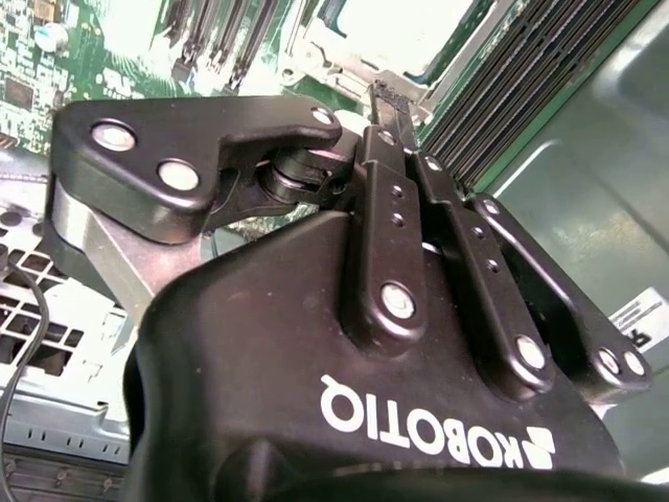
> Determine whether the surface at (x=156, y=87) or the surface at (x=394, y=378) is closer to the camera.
The surface at (x=394, y=378).
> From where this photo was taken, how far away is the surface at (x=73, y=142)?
Around 64 millimetres.
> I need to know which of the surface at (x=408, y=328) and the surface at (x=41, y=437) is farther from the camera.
The surface at (x=41, y=437).
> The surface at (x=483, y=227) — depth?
Around 96 millimetres.
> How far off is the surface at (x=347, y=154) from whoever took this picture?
Around 110 millimetres.
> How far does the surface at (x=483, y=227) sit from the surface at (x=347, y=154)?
Around 39 millimetres.
